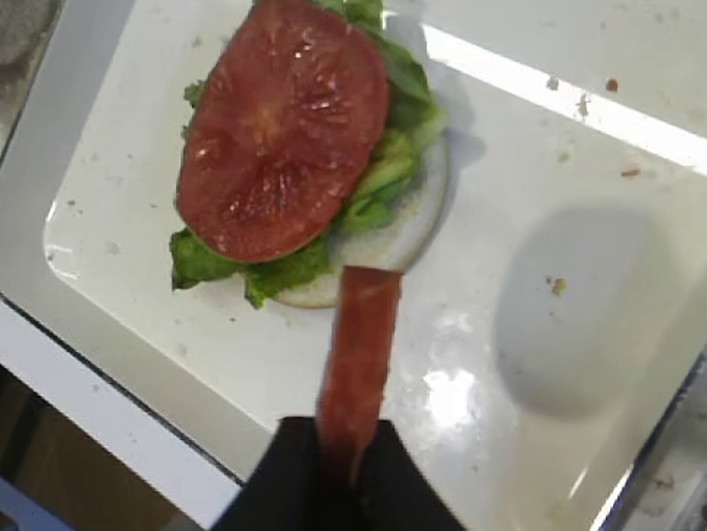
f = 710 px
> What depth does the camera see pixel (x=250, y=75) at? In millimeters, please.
~222 mm.
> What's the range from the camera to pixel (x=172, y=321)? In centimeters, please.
~28.1 cm.
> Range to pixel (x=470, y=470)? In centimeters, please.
~23.3 cm.
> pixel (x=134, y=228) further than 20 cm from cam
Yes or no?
Yes.
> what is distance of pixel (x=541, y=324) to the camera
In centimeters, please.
~22.5 cm.
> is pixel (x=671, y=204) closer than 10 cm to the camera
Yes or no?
No.
